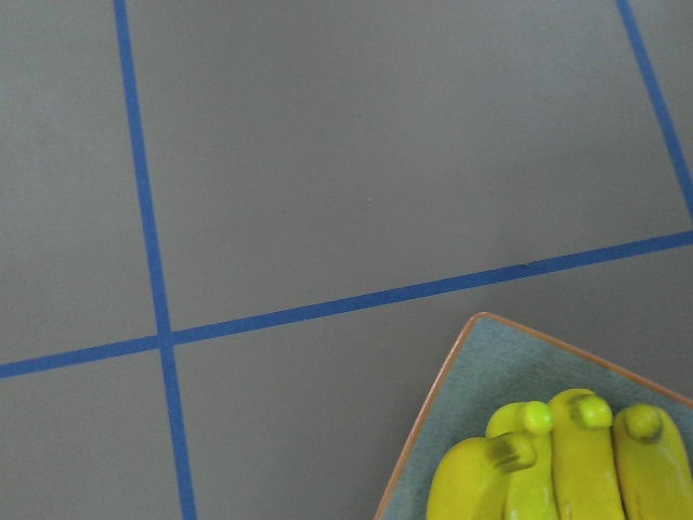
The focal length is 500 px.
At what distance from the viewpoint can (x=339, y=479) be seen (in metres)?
0.350

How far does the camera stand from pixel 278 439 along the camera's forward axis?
356mm

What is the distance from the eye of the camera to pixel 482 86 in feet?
1.297

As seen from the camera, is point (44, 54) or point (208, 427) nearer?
point (208, 427)

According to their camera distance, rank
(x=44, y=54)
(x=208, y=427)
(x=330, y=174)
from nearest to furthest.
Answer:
(x=208, y=427) → (x=330, y=174) → (x=44, y=54)

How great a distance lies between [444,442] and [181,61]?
13.73 inches

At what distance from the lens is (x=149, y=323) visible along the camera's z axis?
1.220 feet

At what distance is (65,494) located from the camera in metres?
0.354

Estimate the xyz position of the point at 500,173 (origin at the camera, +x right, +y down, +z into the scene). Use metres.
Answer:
(0.117, -0.067, 0.383)

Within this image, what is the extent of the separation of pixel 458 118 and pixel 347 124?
8.7cm

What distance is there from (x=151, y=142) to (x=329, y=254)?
168mm

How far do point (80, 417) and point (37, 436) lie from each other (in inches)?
1.33

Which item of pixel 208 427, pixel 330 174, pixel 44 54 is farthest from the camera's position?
pixel 44 54

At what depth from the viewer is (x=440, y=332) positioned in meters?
0.364

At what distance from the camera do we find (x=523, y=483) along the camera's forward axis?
0.279 meters

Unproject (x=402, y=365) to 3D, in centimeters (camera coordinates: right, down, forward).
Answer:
(4.0, 7.4, 36.1)

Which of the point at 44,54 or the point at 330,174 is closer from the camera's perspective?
the point at 330,174

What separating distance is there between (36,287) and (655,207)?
0.469 meters

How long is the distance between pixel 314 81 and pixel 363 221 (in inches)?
4.76

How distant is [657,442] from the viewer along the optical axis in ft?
0.896

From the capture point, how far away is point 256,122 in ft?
1.299

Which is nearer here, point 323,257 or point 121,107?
point 323,257

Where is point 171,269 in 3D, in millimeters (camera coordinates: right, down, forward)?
(-131, 5, 378)
